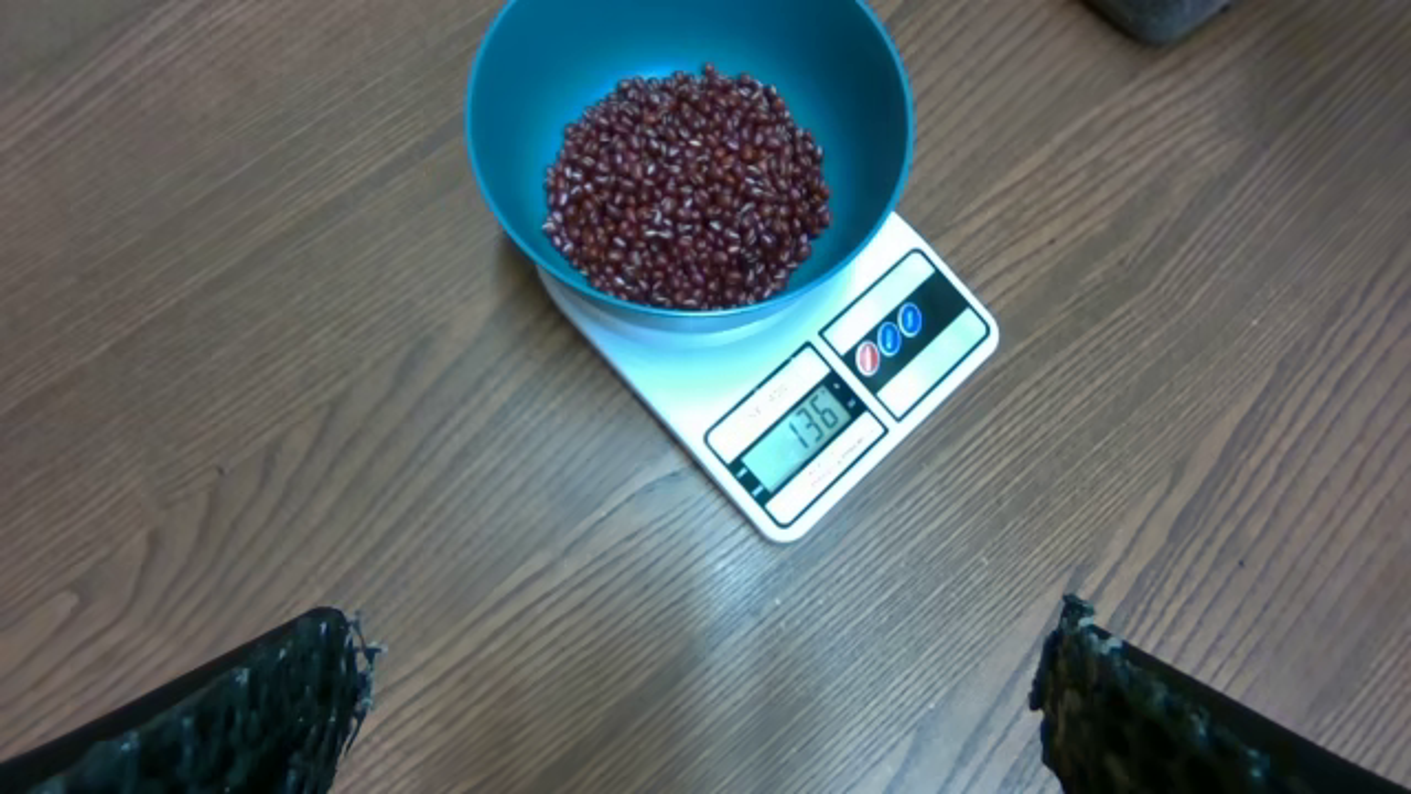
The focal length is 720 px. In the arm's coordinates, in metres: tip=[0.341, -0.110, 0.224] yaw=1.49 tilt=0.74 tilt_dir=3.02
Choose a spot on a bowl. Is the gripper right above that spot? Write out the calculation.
Bowl: pixel (565, 45)
Where the gripper would land: (686, 620)
Gap right in the image ≈ -0.056 m
Gap up in the image ≈ 0.235 m
Image right, in the arm's axes = (cos(yaw), sin(yaw)) = (cos(1.49), sin(1.49)) = (0.081, 0.997)
Image up, in the arm's axes = (-sin(yaw), cos(yaw)) = (-0.997, 0.081)
Move = gap right × image right + gap up × image up = -0.056 × (0.081, 0.997) + 0.235 × (-0.997, 0.081) = (-0.239, -0.037) m
New position = tip + move = (0.341, -0.110) + (-0.239, -0.037) = (0.102, -0.147) m
Length of the move = √((-0.239)² + (-0.037)²) = 0.242 m
Lined up (within 0.02 m)? 0.242 ≥ 0.02, so no
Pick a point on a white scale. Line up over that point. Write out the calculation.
White scale: pixel (790, 395)
Where the gripper would land: (686, 620)
Gap right in the image ≈ 0.045 m
Gap up in the image ≈ 0.098 m
Image right, in the arm's axes = (cos(yaw), sin(yaw)) = (cos(1.49), sin(1.49)) = (0.081, 0.997)
Image up, in the arm's axes = (-sin(yaw), cos(yaw)) = (-0.997, 0.081)
Move = gap right × image right + gap up × image up = 0.045 × (0.081, 0.997) + 0.098 × (-0.997, 0.081) = (-0.094, 0.053) m
New position = tip + move = (0.341, -0.110) + (-0.094, 0.053) = (0.247, -0.057) m
Length of the move = √((-0.094)² + 0.053²) = 0.108 m
Lined up before the move (within 0.02 m)? 0.108 ≥ 0.02, so no
